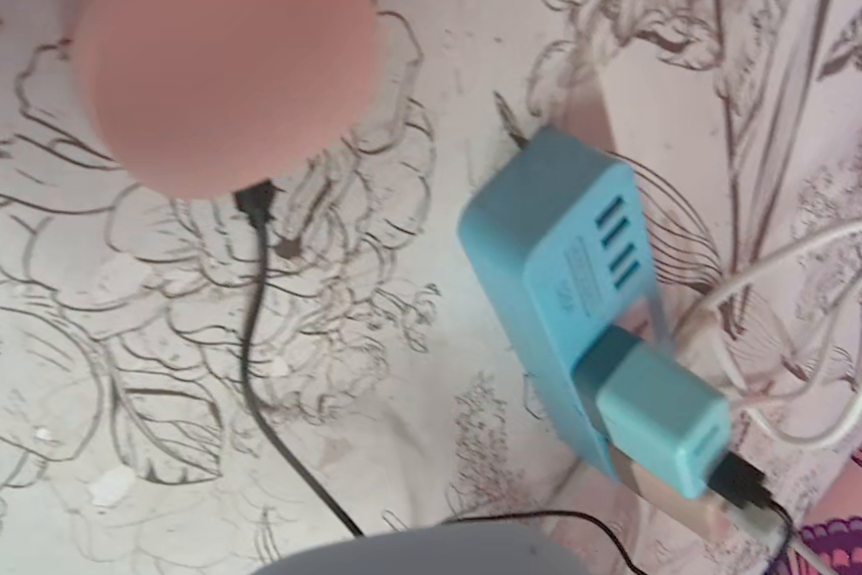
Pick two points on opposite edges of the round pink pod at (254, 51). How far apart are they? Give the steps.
True size ≈ 5.7 cm
Edges: (89, 112), (373, 8)
Size in pixels = √((373 - 89)² + (112 - 8)²) = 302 px
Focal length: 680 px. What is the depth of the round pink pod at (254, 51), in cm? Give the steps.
Depth = focal length × true size / size in pixels = 680 × 5.7 / 302 = 12.8 cm
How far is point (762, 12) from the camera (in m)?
0.27
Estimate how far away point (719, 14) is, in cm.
25.5
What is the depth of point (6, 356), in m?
0.15
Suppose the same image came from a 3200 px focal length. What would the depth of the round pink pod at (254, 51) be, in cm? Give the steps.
Depth = focal length × true size / size in pixels = 3200 × 5.7 / 302 = 60.4 cm
